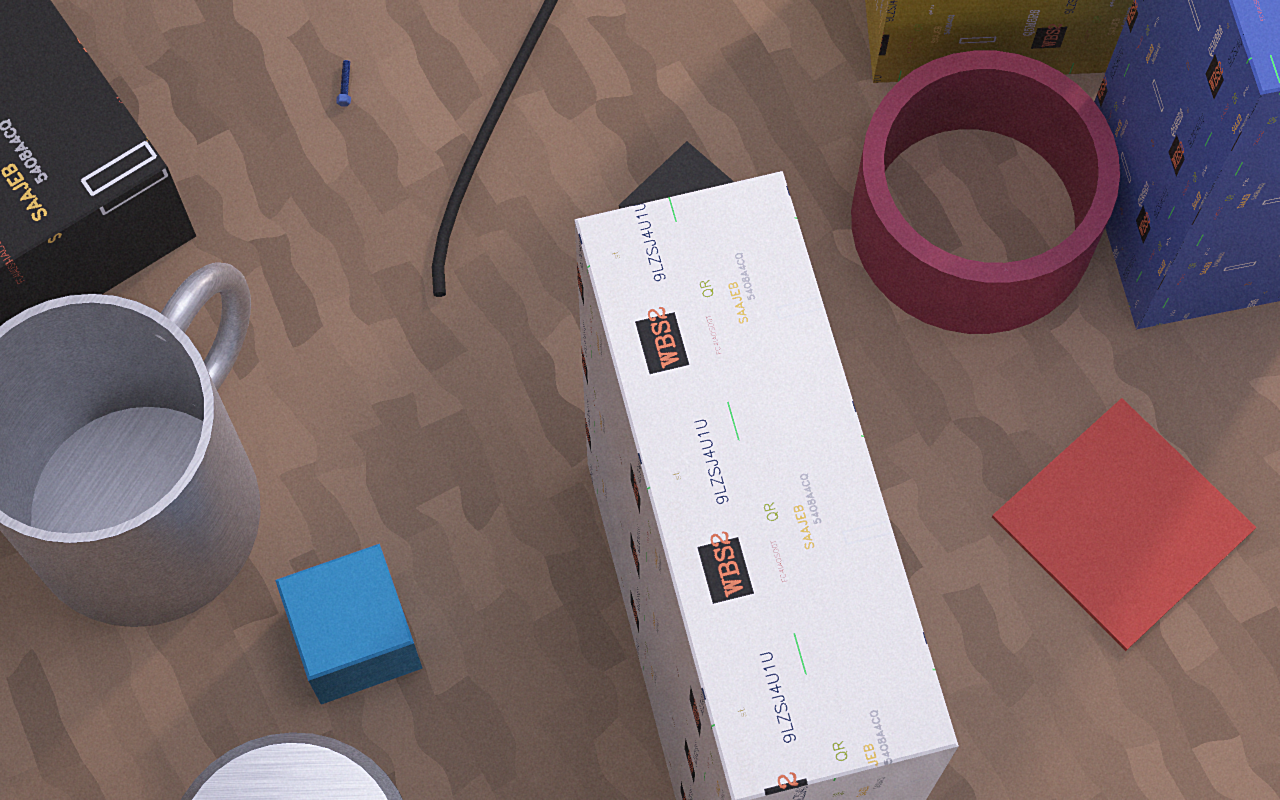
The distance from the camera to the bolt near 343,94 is thirty-six inches.
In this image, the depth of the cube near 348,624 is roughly thirty-two inches.
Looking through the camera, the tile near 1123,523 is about thirty-three inches away.
